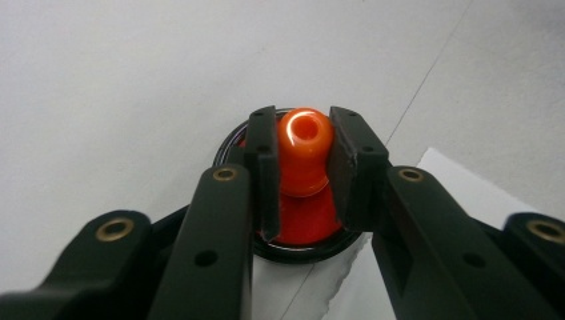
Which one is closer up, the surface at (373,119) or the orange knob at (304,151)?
the orange knob at (304,151)

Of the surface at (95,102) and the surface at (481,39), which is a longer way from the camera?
the surface at (481,39)

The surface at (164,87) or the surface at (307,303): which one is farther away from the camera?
the surface at (164,87)

